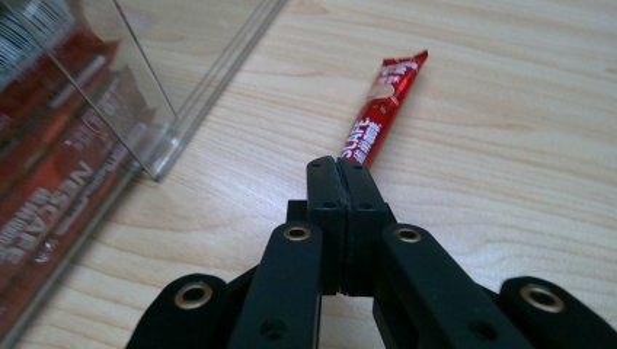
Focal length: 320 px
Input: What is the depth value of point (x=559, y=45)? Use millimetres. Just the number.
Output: 198
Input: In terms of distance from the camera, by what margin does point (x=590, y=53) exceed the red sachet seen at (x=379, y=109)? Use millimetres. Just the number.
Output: 36
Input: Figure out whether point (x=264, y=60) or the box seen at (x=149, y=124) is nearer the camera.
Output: box seen at (x=149, y=124)
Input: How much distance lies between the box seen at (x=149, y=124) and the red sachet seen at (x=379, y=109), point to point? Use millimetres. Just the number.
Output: 107
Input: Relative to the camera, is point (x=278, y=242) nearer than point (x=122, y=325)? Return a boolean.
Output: True
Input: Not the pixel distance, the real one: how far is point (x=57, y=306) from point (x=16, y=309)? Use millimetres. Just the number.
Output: 13
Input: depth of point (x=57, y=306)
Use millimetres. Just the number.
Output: 121
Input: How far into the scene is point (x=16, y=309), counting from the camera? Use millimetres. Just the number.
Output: 109
